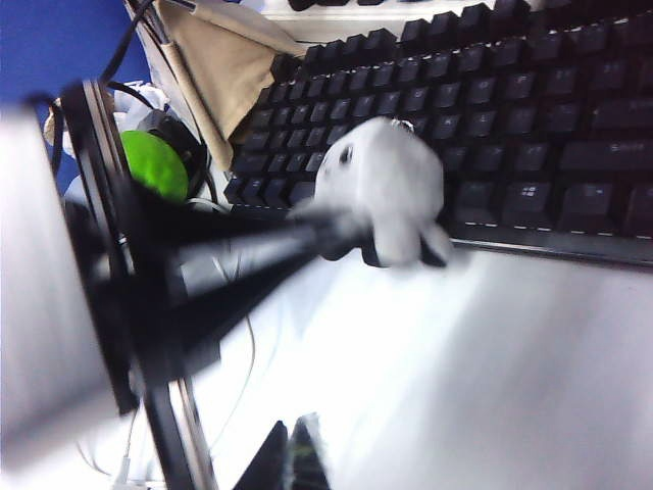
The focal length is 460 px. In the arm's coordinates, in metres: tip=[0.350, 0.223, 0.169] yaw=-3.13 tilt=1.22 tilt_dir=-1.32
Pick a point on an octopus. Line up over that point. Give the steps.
Octopus: at (383, 184)
Going straight down, the gripper lands: below the image
Offset right in the image ≈ -0.002 m
Offset up in the image ≈ 0.107 m
Image right, in the arm's axes = (cos(yaw), sin(yaw)) = (cos(-3.13), sin(-3.13)) = (-1.000, -0.012)
Image up, in the arm's axes = (-sin(yaw), cos(yaw)) = (0.012, -1.000)
Move = offset right · image right + offset up · image up = -0.002 · (-1.000, -0.012) + 0.107 · (0.012, -1.000) = (0.003, -0.107) m
Goal = tip + move = (0.350, 0.223) + (0.003, -0.107) = (0.353, 0.116) m
Distance to move = √(0.003² + (-0.107)²) = 0.107 m
Lined up before the move (within 0.02 m)? 0.107 ≥ 0.02, so no
